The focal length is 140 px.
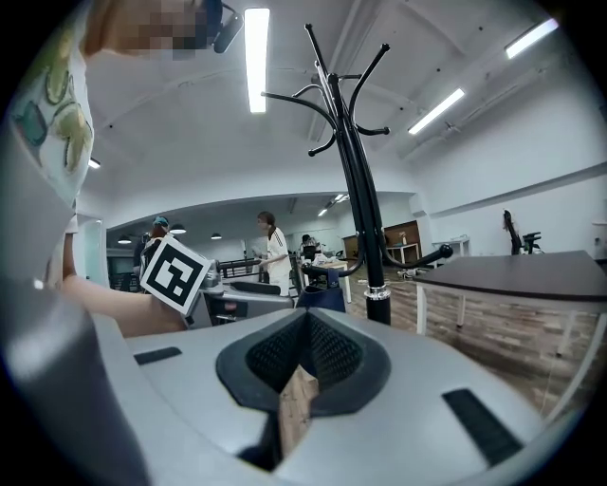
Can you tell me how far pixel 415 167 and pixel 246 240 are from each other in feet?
16.536

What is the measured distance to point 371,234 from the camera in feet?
0.866

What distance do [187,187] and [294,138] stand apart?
227.1cm

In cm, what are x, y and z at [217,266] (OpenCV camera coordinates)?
(-12.6, 3.8, 18.4)

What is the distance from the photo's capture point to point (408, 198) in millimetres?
3275

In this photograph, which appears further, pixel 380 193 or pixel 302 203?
pixel 302 203

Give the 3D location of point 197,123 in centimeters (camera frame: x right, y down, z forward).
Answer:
(-191.8, -205.6, 175.7)

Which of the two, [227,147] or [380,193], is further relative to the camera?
[380,193]

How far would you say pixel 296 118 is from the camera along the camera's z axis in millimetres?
2174

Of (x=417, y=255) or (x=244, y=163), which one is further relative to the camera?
(x=417, y=255)

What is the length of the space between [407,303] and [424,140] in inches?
136.05

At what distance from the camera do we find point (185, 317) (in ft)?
0.368

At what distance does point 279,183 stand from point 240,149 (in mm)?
1041

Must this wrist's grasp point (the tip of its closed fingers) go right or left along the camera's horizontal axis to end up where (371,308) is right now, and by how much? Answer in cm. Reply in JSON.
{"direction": "right", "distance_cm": 14.1}

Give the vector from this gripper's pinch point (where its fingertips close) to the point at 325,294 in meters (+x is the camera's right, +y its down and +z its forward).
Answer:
(0.041, 0.041, 0.127)

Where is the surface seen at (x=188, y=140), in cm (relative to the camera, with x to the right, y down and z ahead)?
(-232.0, -195.0, 201.2)

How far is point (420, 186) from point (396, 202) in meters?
0.861

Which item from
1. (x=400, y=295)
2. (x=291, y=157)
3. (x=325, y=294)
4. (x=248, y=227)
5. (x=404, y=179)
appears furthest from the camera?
(x=248, y=227)

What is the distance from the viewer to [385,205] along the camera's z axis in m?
4.137

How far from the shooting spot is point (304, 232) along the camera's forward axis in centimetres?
449.5

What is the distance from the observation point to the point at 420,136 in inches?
86.91

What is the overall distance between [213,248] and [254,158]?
2908 mm

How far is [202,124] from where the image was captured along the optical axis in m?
1.818

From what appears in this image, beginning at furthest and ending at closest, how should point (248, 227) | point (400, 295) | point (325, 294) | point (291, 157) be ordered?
point (248, 227) → point (291, 157) → point (400, 295) → point (325, 294)

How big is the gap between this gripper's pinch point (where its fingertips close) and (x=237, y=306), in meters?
0.090

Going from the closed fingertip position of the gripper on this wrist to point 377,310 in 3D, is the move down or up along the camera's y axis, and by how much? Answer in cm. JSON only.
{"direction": "down", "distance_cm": 9.1}

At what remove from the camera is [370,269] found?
0.270m
